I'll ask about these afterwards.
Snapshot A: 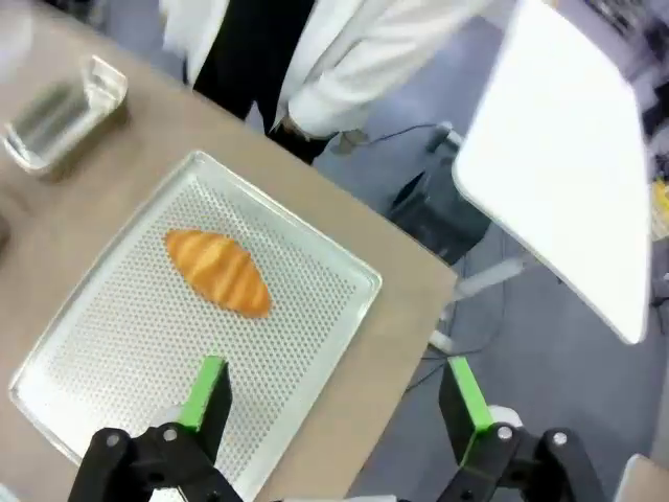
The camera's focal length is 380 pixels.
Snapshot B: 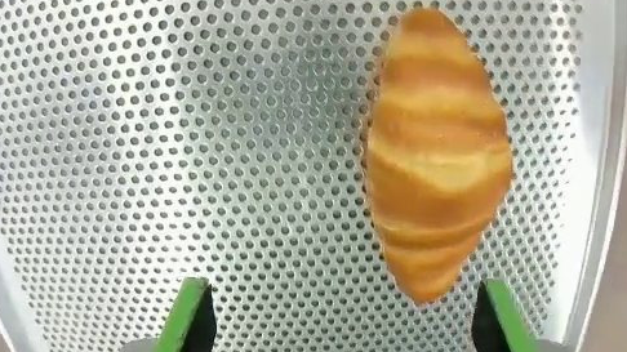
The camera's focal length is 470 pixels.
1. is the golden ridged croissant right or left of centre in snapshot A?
left
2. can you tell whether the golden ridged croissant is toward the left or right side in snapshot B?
right
